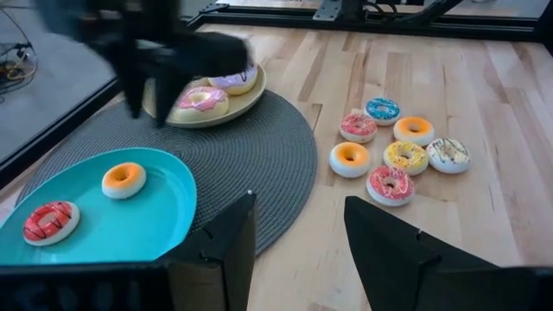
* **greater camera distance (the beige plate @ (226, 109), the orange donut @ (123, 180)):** beige plate
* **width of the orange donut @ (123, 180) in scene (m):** 0.05
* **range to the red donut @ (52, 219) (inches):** 11
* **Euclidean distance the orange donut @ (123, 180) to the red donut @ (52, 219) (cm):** 8
